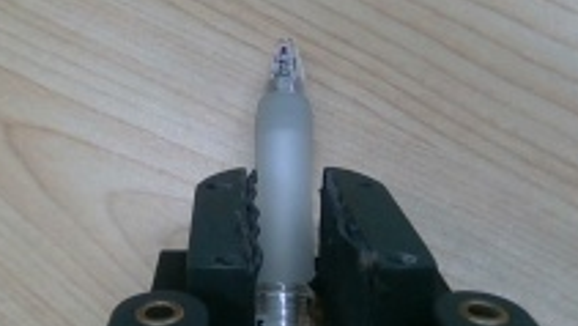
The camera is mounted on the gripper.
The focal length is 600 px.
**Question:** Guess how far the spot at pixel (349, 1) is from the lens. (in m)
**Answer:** 0.141 metres from the camera.

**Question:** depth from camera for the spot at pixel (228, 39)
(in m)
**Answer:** I'd say 0.137 metres.

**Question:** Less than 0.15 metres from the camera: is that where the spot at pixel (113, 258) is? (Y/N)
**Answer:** Y.

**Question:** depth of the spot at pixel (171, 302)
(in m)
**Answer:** Around 0.069 metres.

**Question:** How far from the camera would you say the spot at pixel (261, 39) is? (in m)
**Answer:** It's roughly 0.137 metres from the lens.

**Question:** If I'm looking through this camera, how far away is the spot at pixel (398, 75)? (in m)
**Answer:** 0.132 metres or so.

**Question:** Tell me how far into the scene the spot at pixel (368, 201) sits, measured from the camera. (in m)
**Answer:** 0.087 metres from the camera.

